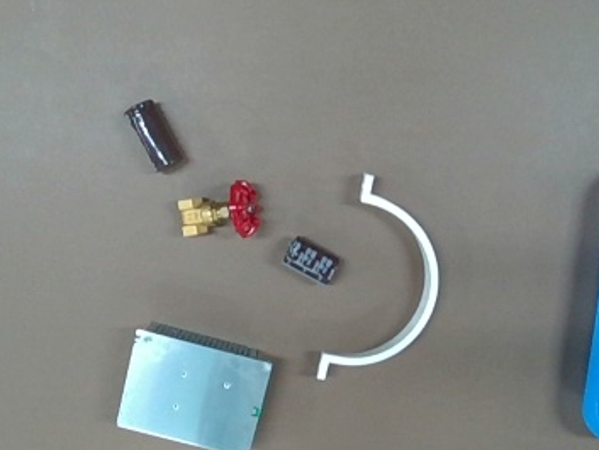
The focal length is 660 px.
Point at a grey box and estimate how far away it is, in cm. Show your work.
Position in the image: (195, 386)
Endpoints: (128, 372), (261, 405)
Size in pixels = √((261 - 128)² + (405 - 372)²) = 137 px
Actual size ≈ 12.9 cm
Depth = focal length · actual size / size in pixels = 660 · 12.9 / 137 = 62.1 cm
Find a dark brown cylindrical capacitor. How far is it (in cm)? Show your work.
Position in the image: (151, 126)
Endpoints: (139, 104), (174, 168)
Size in pixels = √((174 - 139)² + (168 - 104)²) = 73 px
Actual size ≈ 6.5 cm
Depth = focal length · actual size / size in pixels = 660 · 6.5 / 73 = 58.8 cm
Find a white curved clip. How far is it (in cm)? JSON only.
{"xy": [426, 308], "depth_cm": 61.3}
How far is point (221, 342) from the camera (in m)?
0.643
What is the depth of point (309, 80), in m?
0.606
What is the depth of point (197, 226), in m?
0.608
